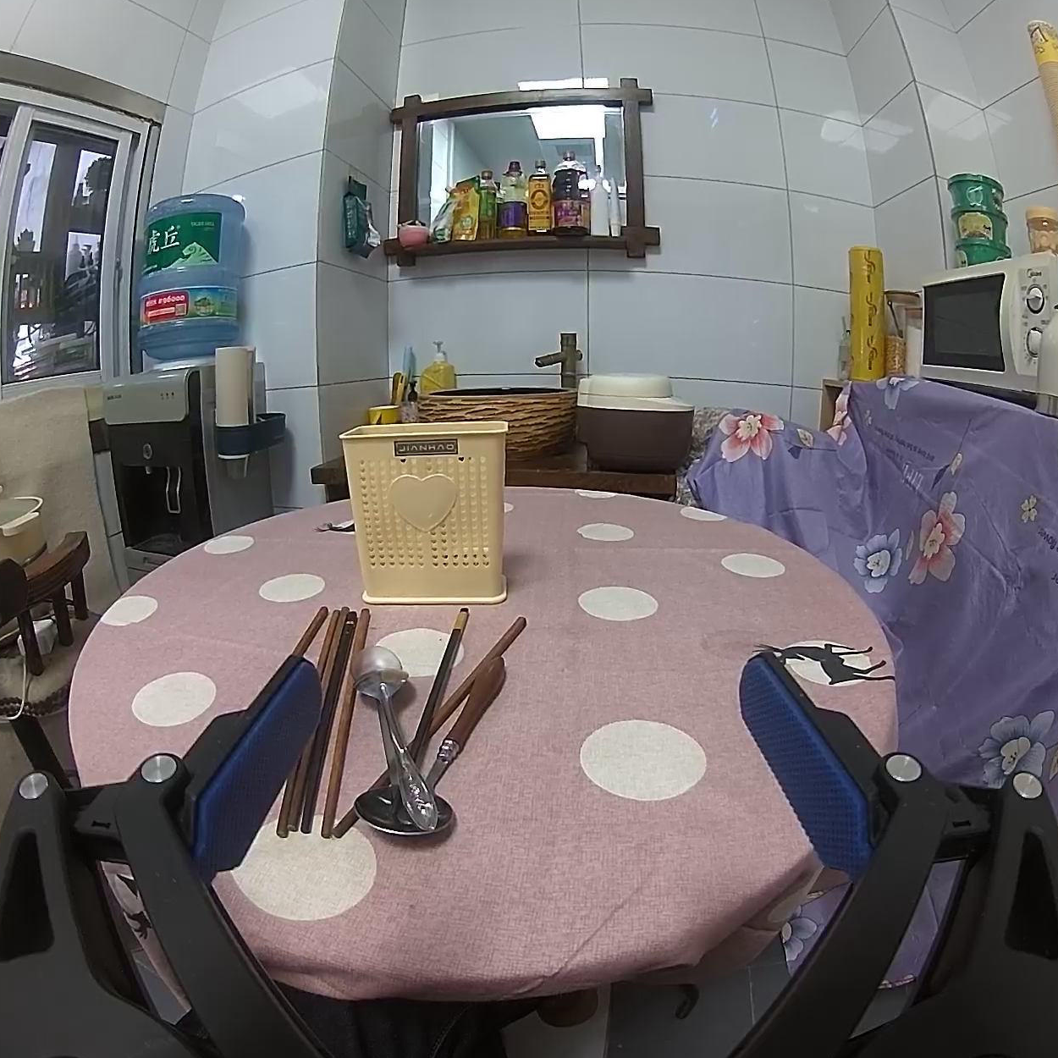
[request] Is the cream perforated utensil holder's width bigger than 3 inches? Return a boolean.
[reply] true
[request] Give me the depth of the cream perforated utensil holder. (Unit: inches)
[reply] The depth is 17.1 inches.
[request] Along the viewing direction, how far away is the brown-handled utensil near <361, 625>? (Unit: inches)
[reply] Its depth is about 16.1 inches.
